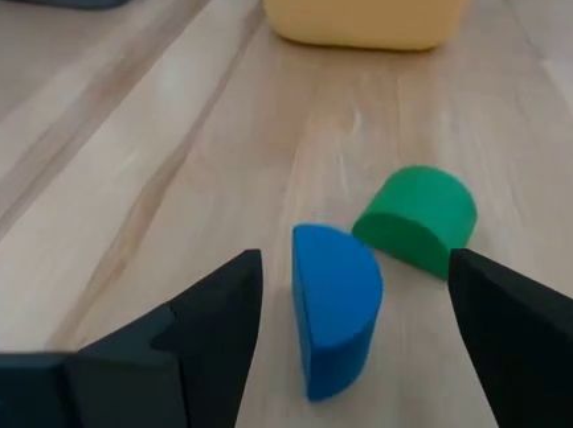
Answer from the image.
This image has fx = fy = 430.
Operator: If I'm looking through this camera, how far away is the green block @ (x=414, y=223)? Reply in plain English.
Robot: In camera coordinates, the green block @ (x=414, y=223) has a depth of 0.138 meters.
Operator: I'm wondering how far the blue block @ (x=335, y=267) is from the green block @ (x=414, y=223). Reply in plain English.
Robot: distance from the green block @ (x=414, y=223) to the blue block @ (x=335, y=267) is roughly 0.040 meters
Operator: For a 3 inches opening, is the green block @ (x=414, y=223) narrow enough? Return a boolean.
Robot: True
